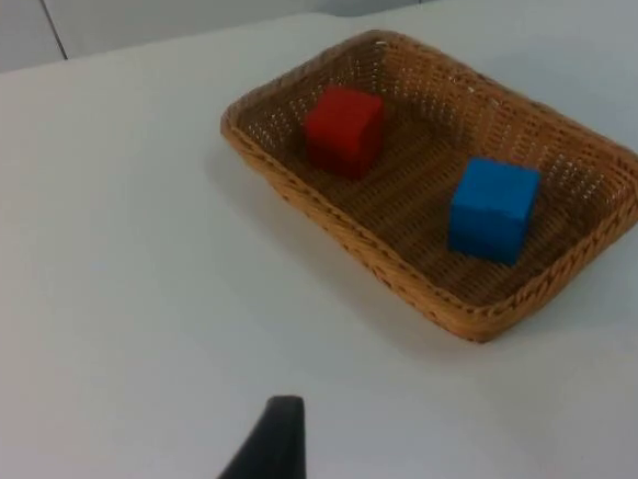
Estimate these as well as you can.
the spot at pixel 36,257 camera distance = 539 mm
the spot at pixel 512,173 camera distance = 474 mm
the spot at pixel 627,273 camera distance = 490 mm
the spot at pixel 225,315 camera distance = 489 mm
the spot at pixel 295,117 camera distance = 582 mm
